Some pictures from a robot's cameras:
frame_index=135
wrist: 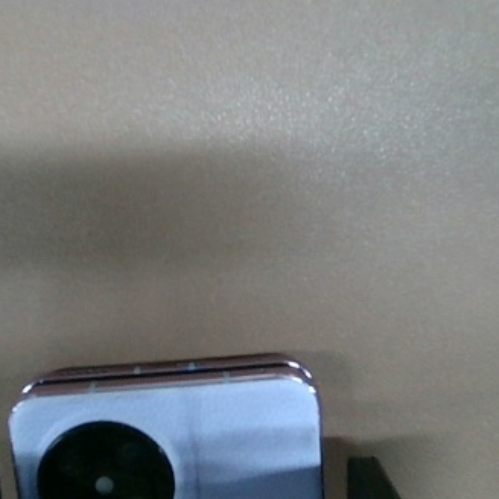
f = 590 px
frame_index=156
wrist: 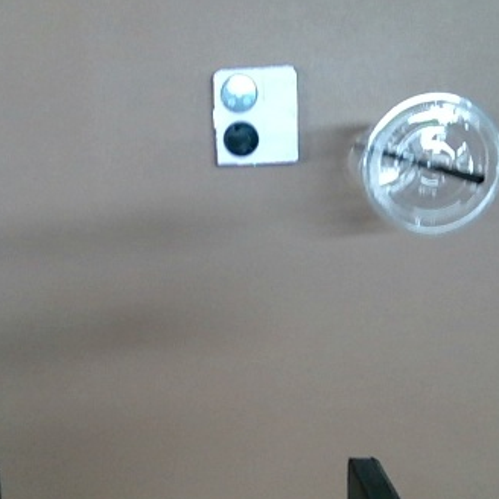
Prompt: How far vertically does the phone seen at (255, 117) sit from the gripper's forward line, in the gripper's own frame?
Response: up by 5.5 inches

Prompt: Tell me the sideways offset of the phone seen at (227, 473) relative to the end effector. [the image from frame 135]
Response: right by 0.5 inches

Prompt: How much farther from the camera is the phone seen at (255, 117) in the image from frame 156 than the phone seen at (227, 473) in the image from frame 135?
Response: 15.6 inches

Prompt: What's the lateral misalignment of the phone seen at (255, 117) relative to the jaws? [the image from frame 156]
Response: right by 2.1 inches

